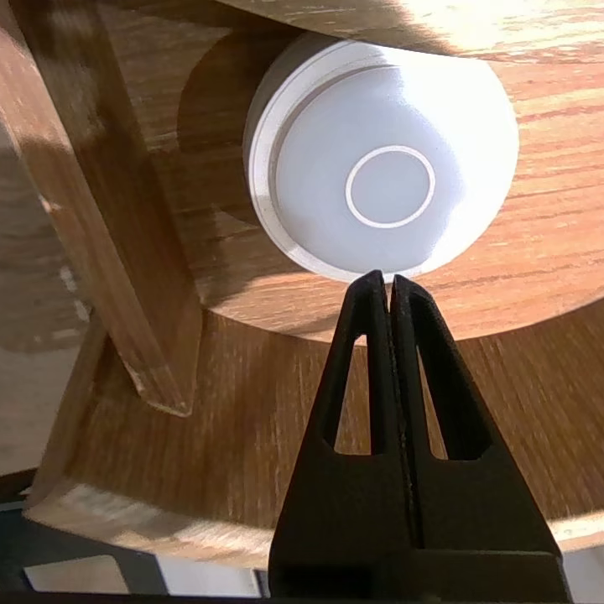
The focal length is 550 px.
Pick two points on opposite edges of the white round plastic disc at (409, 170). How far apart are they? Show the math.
Physical size ≈ 8.3 cm
Endpoints: (243, 144), (510, 186)
Size in pixels = sqrt((510 - 243)^2 + (186 - 144)^2) = 270 px
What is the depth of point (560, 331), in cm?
26.2
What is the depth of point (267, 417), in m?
0.217
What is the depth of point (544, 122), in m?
0.210
